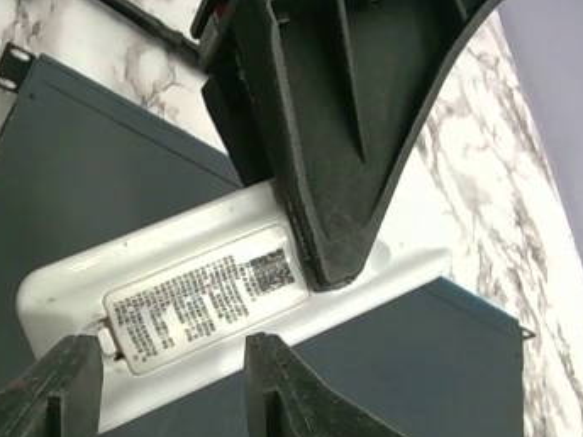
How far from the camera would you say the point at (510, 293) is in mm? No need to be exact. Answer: approximately 677 mm
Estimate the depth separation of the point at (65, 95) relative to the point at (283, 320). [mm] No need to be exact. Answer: approximately 207 mm
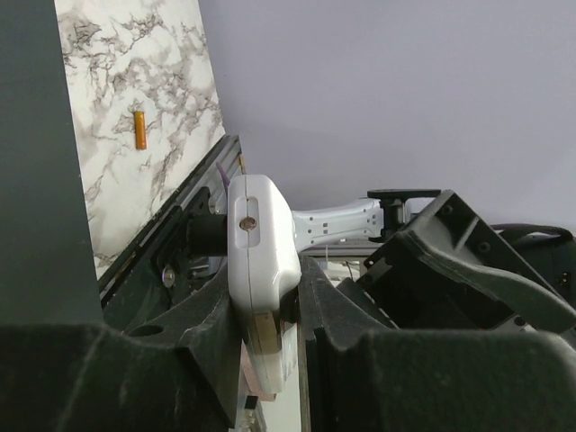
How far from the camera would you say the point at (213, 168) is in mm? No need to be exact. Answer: approximately 624 mm
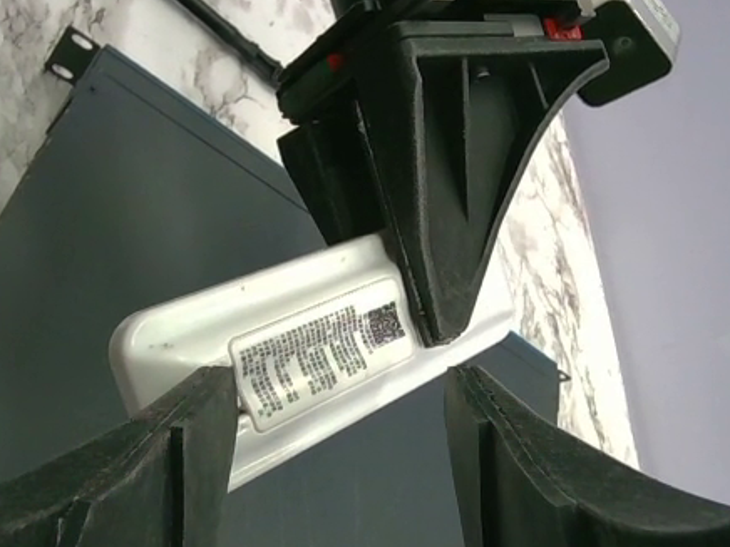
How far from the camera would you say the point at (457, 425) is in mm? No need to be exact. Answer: approximately 130 mm
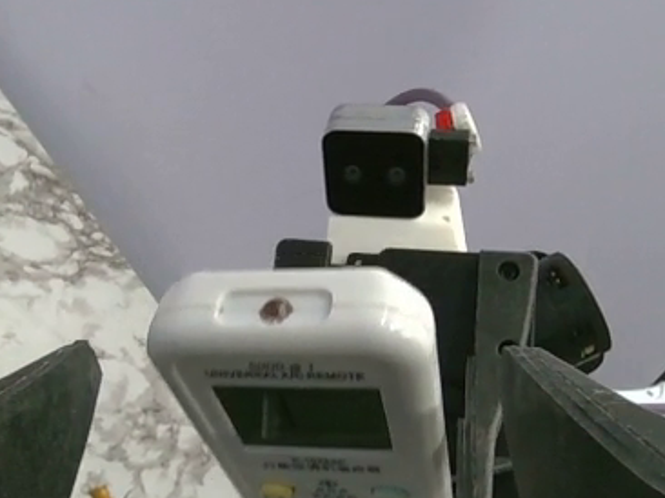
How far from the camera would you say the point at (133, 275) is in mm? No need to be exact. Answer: approximately 800 mm
